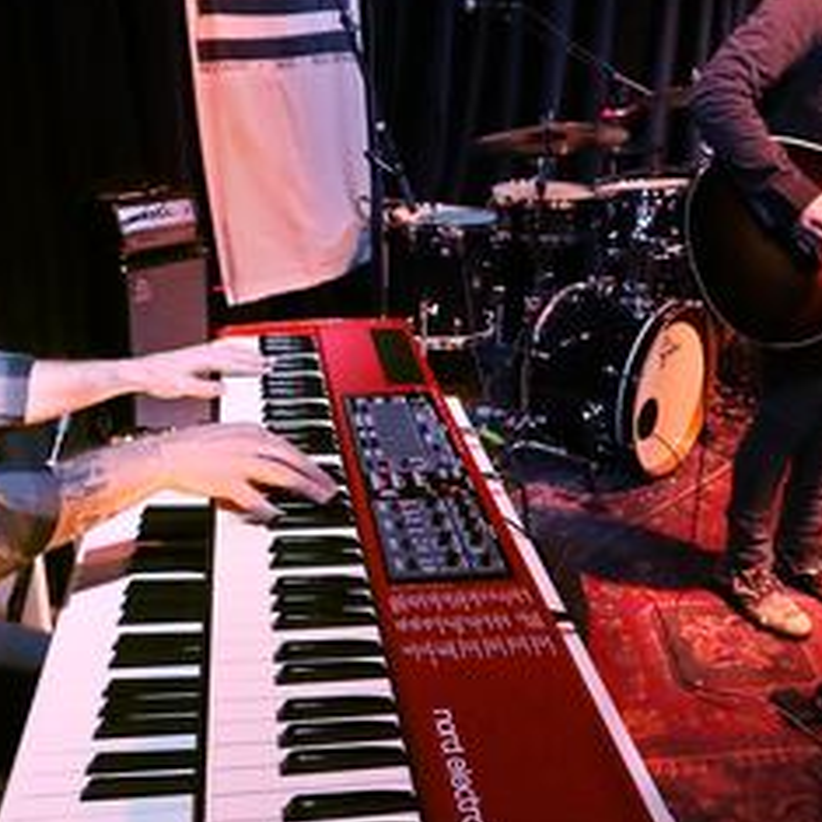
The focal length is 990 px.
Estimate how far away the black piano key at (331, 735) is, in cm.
108.0
